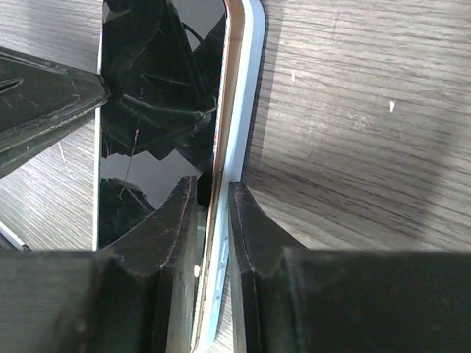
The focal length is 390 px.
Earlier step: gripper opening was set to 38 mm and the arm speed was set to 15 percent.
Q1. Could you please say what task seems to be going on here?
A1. The gripper seems to be grasping or handling the pale edge of a flat, glossy black object.

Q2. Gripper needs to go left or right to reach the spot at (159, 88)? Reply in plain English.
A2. Left.

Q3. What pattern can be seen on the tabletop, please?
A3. The tabletop has a streaky wood-grain pattern.

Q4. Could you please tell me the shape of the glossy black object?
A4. Flat and rectangular

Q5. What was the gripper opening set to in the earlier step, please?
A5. 38 mm

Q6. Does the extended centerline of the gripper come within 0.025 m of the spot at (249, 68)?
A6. no

